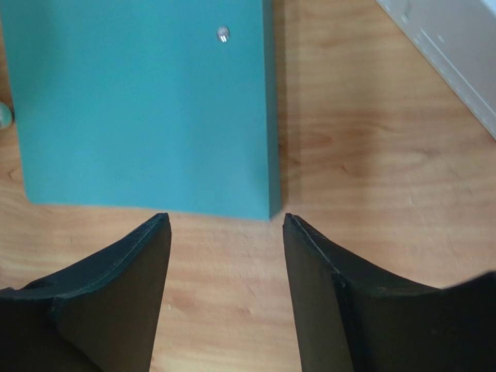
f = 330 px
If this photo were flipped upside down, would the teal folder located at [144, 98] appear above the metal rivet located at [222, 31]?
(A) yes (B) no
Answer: A
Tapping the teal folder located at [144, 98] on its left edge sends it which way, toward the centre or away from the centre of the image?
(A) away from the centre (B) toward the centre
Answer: B
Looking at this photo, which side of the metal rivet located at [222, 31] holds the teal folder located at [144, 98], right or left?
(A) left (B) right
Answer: A
